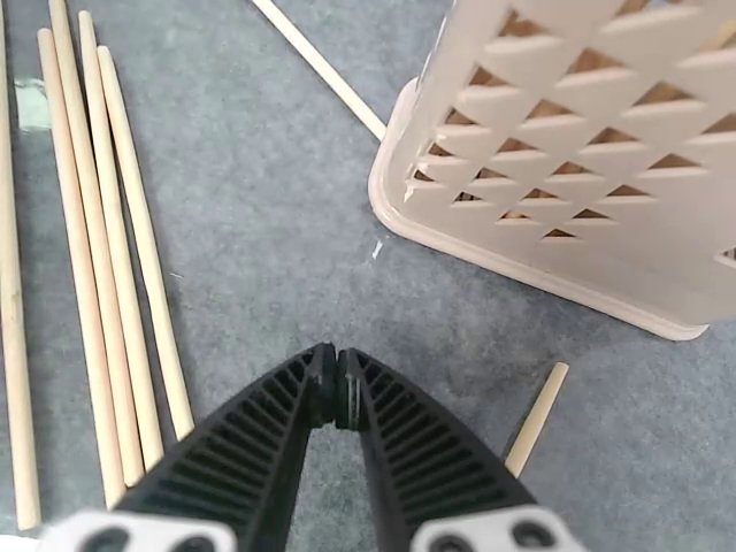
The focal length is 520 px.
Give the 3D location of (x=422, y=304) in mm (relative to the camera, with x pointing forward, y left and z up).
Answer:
(187, -21, -11)

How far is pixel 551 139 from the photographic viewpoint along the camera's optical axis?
12.1 cm

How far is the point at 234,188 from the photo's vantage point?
19.0cm

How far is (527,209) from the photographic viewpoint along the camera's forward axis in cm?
15.3

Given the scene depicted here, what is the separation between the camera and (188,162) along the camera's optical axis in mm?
191

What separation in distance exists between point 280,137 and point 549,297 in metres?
0.118

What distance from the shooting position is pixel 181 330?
0.567 feet

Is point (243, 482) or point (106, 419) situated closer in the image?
point (243, 482)

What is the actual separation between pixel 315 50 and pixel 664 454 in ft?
0.657

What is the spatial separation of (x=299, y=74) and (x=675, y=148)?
14.4 cm

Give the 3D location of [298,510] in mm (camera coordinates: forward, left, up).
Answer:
(162, 20, -73)

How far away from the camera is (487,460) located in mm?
90

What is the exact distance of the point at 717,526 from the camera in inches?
7.01

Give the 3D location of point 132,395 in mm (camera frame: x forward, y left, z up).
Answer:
(162, 71, -38)

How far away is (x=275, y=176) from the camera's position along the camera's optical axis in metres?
0.194

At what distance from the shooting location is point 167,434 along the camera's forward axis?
16.2 centimetres

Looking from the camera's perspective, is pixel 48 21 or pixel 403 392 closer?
pixel 403 392

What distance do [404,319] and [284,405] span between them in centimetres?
7.9

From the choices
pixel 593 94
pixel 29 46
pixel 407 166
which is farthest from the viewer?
pixel 29 46

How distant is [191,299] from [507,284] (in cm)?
11.3

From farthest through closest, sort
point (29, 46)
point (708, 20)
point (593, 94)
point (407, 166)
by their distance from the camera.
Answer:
point (29, 46) → point (407, 166) → point (593, 94) → point (708, 20)

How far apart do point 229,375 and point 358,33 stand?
14.7 centimetres

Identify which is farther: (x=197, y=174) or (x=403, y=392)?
(x=197, y=174)
